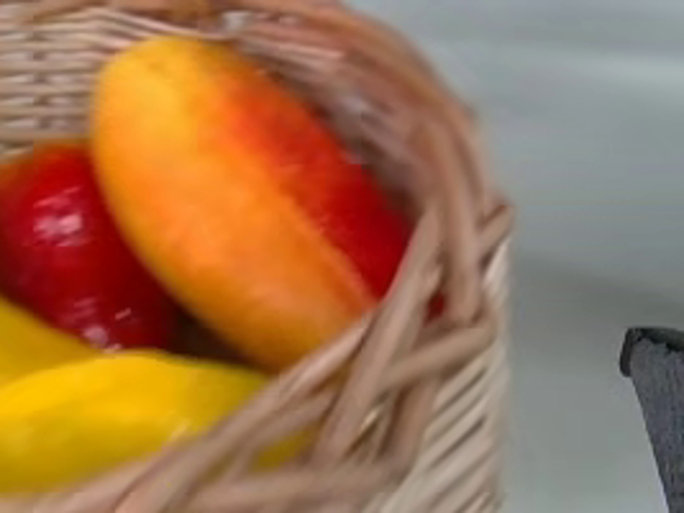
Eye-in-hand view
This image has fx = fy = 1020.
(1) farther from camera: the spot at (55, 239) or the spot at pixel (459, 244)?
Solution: The spot at (55, 239).
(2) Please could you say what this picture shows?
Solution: The picture shows a close-up of a wicker basket containing colourful red, orange and yellow fruit-like items, with a dark gripper finger off to the right.
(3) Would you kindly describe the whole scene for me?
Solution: A woven wicker basket holds an orange and red mango-like fruit, a shiny red item and some yellow items. The basket rests on a plain, pale grey surface. Part of a dark gripper finger is visible at the right edge, and the image is a little blurry.
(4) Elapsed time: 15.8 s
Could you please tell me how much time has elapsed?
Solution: 15.8 s
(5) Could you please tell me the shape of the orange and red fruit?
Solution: Elongated oval
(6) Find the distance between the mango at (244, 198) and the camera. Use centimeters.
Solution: About 21.6 cm.
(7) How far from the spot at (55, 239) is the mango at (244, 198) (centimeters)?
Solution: About 6.4 cm.
